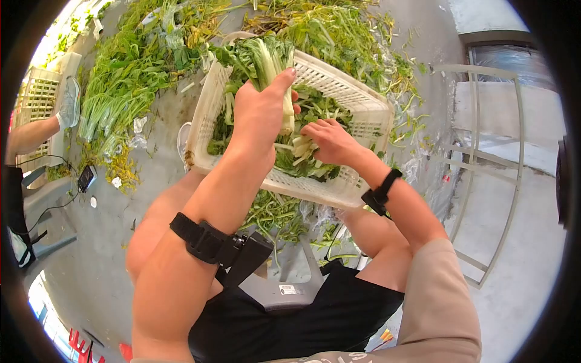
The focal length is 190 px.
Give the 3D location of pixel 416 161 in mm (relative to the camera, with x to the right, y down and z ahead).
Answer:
(804, -134, 956)

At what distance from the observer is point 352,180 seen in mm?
628

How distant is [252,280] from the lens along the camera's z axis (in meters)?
0.43

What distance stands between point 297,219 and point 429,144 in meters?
1.05

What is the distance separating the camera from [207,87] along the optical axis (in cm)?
35.4

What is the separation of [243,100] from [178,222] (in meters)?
0.15

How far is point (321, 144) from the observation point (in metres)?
0.42

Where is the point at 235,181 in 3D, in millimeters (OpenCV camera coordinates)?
(-49, -1, 169)

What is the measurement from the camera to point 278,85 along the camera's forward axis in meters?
0.19

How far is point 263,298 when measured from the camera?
0.40 metres

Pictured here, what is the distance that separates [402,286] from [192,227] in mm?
414

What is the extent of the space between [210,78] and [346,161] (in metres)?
0.36

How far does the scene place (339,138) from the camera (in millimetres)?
405

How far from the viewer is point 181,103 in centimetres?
59.2

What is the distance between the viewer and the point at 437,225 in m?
0.26

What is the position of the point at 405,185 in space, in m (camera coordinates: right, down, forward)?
(0.235, 0.006, 0.320)

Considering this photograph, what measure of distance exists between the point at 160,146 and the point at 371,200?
2.482 feet
